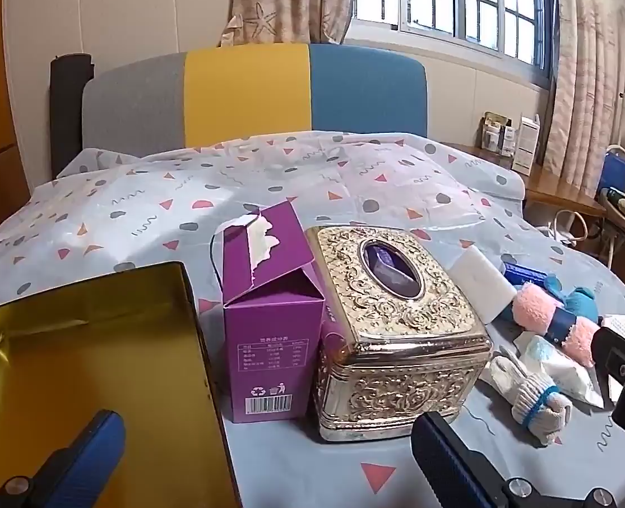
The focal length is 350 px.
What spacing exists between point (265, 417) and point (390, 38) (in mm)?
1442

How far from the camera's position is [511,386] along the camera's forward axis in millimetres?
266

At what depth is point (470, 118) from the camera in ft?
4.365

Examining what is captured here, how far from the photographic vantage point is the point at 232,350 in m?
0.202

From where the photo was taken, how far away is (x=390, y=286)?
9.64 inches

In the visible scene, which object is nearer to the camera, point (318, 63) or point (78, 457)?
point (78, 457)

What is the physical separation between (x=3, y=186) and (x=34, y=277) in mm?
1096

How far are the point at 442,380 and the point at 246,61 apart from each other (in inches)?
40.91

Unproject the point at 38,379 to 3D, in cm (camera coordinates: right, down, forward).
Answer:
(-27.2, 11.6, 24.6)

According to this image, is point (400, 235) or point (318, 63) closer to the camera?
point (400, 235)

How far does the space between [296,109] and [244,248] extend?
0.878 meters

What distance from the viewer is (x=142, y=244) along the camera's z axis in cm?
47.6

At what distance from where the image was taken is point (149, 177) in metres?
0.653

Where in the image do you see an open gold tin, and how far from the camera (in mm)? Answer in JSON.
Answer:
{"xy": [68, 394], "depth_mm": 239}

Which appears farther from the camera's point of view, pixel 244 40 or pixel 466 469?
pixel 244 40

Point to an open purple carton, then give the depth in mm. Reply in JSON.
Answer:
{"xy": [271, 322], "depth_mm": 199}

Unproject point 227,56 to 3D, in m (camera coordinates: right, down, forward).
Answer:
(-0.237, -0.634, 0.935)

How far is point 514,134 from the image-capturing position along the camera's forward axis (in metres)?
1.254

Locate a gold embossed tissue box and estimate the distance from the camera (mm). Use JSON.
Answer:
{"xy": [393, 328], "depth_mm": 207}

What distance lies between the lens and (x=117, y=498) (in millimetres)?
166
